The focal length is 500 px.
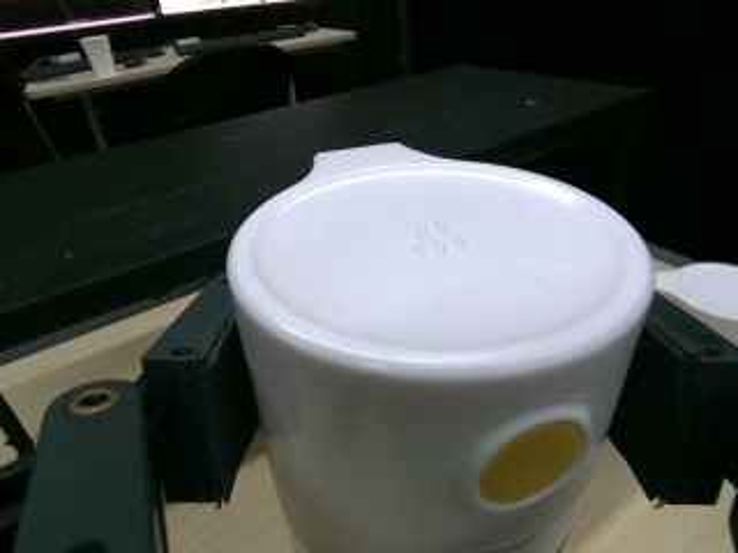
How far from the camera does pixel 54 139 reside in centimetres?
181.9

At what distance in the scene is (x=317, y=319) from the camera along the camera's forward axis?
0.060 metres

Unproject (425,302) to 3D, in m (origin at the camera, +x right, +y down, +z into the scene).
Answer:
(0.007, 0.003, 0.062)

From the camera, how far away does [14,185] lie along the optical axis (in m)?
0.305

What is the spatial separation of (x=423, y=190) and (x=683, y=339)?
46 mm

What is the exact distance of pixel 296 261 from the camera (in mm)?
70

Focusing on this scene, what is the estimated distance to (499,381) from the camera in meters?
0.054

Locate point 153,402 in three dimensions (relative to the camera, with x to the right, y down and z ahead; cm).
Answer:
(-3.1, 1.8, 7.1)

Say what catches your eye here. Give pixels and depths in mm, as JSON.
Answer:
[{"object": "white lid", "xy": [441, 321], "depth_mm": 59}]

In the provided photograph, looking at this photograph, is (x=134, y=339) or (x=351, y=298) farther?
(x=134, y=339)

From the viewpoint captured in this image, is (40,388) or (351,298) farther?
(40,388)

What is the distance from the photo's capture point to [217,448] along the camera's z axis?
0.073 meters

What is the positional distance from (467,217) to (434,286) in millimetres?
19

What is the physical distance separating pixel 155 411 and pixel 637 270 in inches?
2.73

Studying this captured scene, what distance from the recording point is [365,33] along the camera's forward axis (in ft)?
7.549

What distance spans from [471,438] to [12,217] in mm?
290

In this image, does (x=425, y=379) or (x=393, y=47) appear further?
(x=393, y=47)

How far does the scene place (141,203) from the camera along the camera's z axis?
26.6 cm
